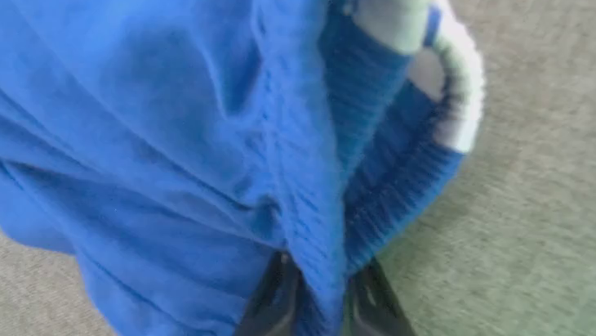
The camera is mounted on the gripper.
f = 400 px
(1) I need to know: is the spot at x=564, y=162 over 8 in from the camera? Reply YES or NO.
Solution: NO
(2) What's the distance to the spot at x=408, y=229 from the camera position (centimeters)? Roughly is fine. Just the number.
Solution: 10
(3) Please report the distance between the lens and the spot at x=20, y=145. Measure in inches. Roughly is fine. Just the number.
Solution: 5
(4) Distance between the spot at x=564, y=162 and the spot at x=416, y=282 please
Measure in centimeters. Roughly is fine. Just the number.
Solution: 4
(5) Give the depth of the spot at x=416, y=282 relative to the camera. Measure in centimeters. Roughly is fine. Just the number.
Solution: 9
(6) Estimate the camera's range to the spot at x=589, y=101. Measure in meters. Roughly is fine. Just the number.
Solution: 0.09
